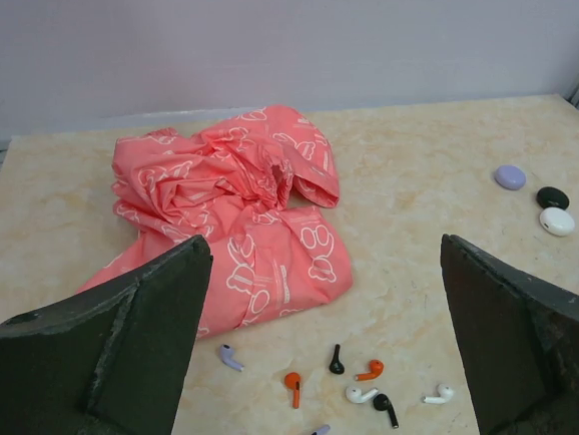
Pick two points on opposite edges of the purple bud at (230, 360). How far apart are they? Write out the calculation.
Actual span ≈ 2.9 cm
Endpoints: (222, 345), (236, 370)
Span in the image = √((236 - 222)² + (370 - 345)²) = 29 px
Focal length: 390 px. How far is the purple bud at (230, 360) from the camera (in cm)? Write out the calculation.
Depth = focal length × actual span / span in the image = 390 × 2.9 / 29 = 39.0 cm
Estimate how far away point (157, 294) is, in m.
0.10
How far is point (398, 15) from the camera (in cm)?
66.9
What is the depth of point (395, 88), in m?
0.78
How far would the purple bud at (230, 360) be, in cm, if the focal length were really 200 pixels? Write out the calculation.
Depth = focal length × actual span / span in the image = 200 × 2.9 / 29 = 20.0 cm
